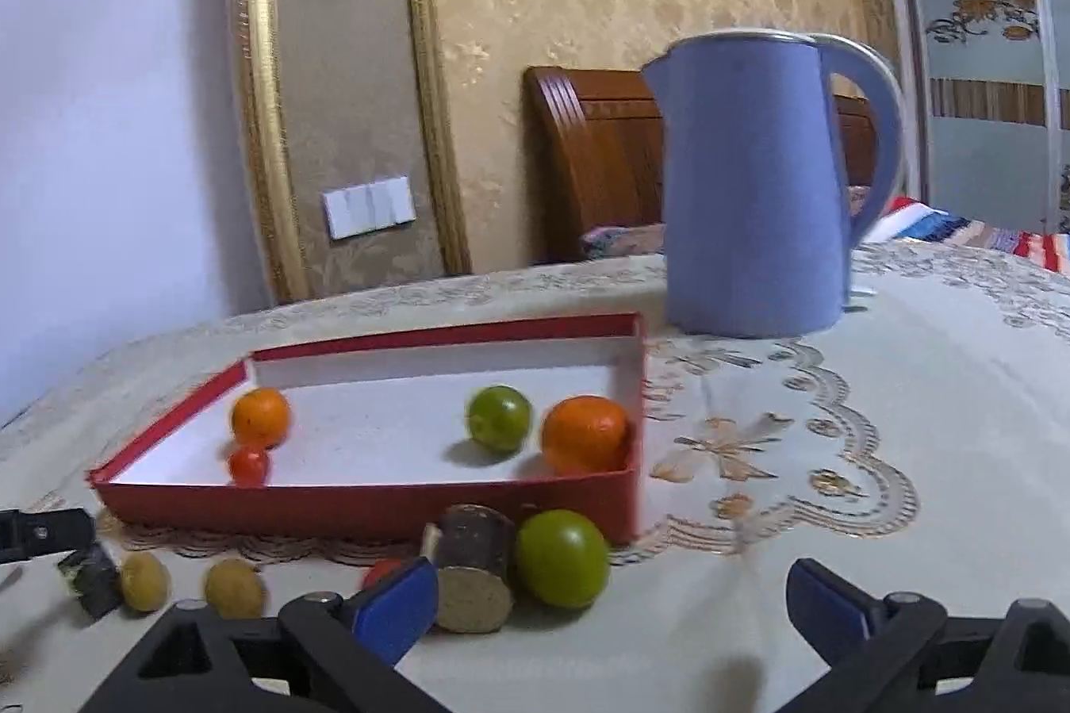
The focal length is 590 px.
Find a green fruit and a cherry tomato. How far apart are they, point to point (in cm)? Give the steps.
Green fruit: pixel (499, 412), depth: about 28.7 cm
Cherry tomato: pixel (249, 465), depth: about 28.0 cm
Difference in the image plane: about 14.7 cm
Depth difference = 28.7 - 28.0 = 0.7 cm
Straight-line distance = sqrt(difference in the image plane^2 + depth difference^2) = sqrt(14.7^2 + 0.7^2) = 14.7 cm
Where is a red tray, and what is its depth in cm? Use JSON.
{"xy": [368, 509], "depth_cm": 22.8}
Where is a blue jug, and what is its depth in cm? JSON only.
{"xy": [761, 188], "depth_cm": 38.8}
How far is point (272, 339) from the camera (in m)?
0.572
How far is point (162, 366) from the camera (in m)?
0.558
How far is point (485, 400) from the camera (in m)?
0.289
